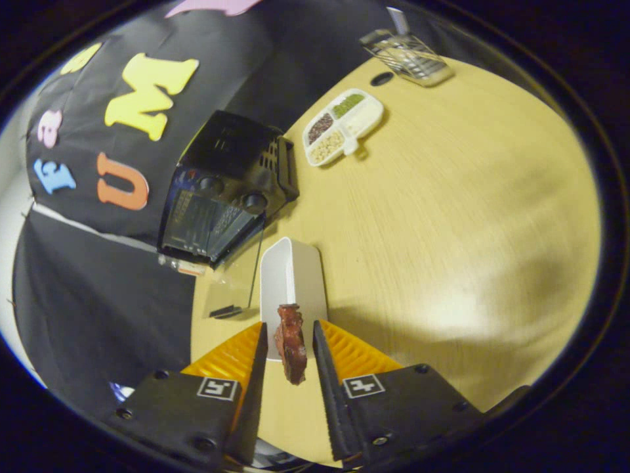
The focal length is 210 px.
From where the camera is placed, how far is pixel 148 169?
0.56m

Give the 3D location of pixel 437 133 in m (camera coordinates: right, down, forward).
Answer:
(0.141, -0.130, 0.176)

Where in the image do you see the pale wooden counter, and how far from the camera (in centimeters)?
[455,230], 14.4 centimeters

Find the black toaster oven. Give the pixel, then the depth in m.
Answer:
(225,190), 0.288 m

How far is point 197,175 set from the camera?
254 millimetres

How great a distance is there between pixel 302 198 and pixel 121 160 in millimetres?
747

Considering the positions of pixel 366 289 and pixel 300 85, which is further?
pixel 300 85

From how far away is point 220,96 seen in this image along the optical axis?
418 millimetres

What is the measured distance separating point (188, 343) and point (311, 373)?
896mm

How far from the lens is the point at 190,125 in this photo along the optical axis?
47.4cm

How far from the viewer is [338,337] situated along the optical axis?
11.7cm

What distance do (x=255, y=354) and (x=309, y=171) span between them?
0.35 m

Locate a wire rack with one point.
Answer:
(407, 58)

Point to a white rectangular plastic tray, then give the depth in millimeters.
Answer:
[307, 275], 228 millimeters

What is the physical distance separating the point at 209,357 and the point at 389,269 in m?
0.16

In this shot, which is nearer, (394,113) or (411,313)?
(411,313)

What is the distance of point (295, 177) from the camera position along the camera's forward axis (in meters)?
0.41

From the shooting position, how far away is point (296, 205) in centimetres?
36.7

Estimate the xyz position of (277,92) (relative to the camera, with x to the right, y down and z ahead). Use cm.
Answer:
(-8.8, -46.1, 44.8)

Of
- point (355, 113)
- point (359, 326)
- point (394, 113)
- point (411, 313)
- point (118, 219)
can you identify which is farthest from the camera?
point (118, 219)

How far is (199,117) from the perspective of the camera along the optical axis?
0.46m
